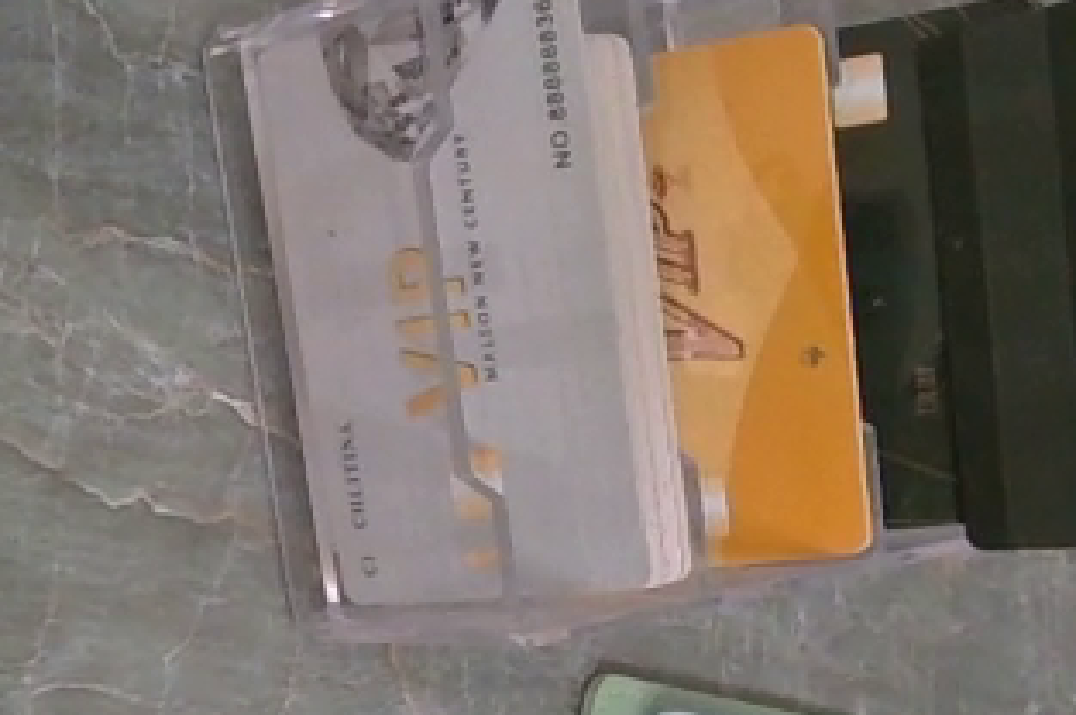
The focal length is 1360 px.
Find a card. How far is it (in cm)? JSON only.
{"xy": [744, 204], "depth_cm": 21.8}
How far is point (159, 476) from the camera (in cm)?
22.8
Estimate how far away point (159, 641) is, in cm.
23.1
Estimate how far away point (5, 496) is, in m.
0.22
